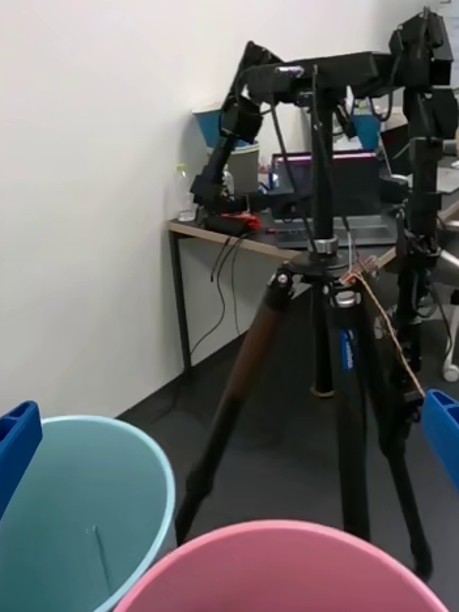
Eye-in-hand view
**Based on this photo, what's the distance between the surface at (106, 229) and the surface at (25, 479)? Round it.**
138 centimeters

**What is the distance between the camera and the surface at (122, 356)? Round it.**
Roughly 188 centimeters.

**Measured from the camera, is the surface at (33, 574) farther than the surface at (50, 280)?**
no

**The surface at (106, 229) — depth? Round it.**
It's about 167 centimeters away.

